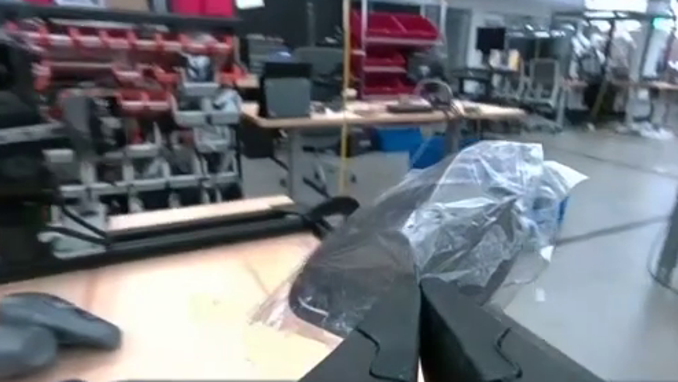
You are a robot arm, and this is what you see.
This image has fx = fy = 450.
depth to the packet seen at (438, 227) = 0.12m
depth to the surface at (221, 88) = 2.10m
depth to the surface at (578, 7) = 4.95m
